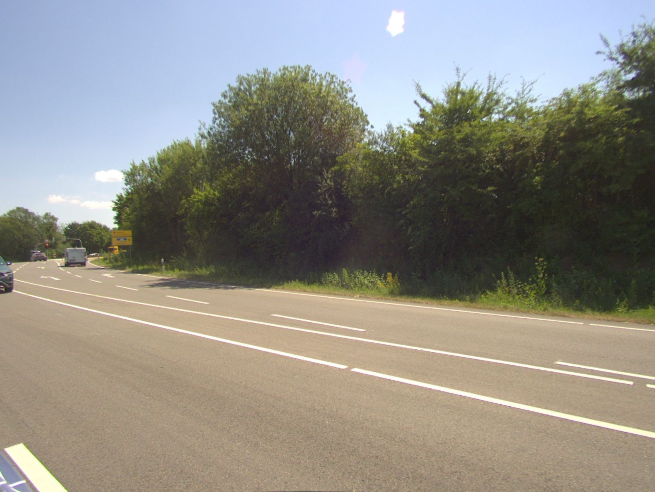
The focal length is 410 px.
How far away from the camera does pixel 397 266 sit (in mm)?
18762

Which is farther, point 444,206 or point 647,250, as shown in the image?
point 444,206

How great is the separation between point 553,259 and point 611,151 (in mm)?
3844

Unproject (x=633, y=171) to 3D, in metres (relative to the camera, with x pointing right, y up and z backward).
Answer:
(8.53, 2.01, -11.86)

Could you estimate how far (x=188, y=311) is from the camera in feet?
34.6

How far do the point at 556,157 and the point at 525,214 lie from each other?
2421 mm

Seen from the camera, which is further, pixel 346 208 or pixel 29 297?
pixel 346 208

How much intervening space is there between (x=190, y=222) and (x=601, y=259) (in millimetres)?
31274

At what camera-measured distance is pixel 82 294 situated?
1543 centimetres

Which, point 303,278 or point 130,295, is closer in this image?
point 130,295

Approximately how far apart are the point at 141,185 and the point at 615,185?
1574 inches

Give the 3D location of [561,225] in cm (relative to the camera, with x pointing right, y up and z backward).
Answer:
(797, 69, -1437)

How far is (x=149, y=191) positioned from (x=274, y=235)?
72.6 feet

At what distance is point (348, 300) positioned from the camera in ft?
42.7

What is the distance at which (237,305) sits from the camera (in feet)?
38.6

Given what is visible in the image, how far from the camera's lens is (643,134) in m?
12.0

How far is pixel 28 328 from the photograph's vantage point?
834 cm

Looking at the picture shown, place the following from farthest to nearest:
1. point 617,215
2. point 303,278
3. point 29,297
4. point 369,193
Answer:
point 369,193 → point 303,278 → point 29,297 → point 617,215

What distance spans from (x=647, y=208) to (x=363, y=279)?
957 cm

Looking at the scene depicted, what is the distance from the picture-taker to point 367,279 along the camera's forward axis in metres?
16.1

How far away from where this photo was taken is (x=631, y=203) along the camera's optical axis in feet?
44.8

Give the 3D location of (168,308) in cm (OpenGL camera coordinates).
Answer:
(-450, -170, -1138)

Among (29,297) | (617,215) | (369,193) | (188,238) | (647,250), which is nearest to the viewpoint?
(647,250)
